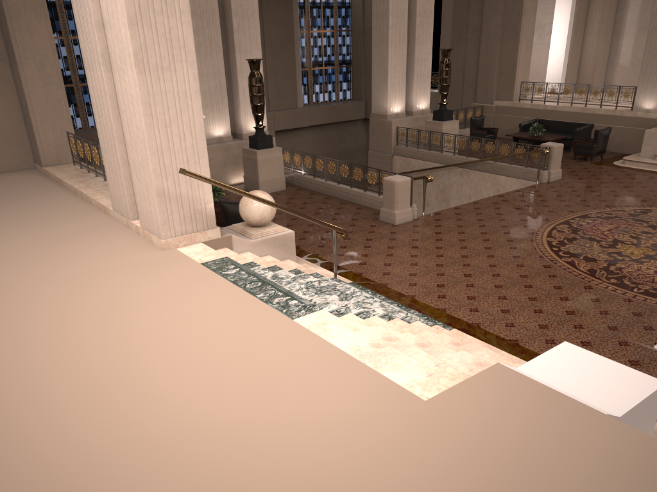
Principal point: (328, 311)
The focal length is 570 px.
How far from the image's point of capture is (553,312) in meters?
7.00

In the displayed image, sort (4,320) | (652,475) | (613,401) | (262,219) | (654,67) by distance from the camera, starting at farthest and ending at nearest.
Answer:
(654,67) → (262,219) → (4,320) → (613,401) → (652,475)

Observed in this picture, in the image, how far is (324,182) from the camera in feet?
41.2

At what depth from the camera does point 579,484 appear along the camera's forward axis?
3014 millimetres

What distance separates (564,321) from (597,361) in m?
2.50

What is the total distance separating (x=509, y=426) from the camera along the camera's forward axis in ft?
11.4

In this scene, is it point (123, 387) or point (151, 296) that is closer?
point (123, 387)

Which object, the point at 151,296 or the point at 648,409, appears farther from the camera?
the point at 151,296

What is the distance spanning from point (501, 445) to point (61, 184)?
29.8 feet

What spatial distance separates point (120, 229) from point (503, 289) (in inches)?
204

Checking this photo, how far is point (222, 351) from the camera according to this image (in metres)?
4.42

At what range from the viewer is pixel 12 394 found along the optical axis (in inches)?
156

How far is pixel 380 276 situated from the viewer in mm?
8224

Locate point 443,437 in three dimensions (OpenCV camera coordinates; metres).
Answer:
(0.69, 0.76, 3.40)

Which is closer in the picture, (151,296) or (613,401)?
(613,401)

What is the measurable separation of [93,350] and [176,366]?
30.7 inches

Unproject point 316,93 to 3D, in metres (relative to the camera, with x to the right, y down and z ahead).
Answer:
(-0.49, -8.90, 23.16)

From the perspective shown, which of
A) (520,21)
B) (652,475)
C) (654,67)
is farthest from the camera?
(520,21)

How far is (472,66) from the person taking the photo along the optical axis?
19.2m

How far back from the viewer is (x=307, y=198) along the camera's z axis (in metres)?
12.4

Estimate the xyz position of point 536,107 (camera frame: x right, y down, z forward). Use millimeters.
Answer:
(6478, -6321, 17589)

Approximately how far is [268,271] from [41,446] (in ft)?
10.8

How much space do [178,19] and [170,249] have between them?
96.3 inches
